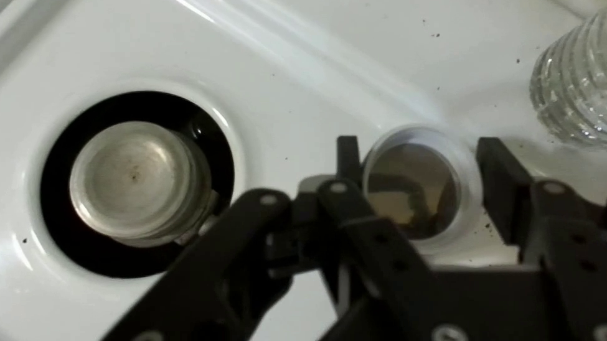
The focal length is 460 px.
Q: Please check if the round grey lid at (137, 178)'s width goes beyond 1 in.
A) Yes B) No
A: A) Yes
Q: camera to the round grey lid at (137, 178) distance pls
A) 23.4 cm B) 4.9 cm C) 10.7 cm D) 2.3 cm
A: A) 23.4 cm
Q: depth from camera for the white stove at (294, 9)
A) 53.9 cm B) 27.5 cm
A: B) 27.5 cm
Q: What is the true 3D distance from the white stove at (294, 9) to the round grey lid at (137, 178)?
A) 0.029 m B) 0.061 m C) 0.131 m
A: C) 0.131 m
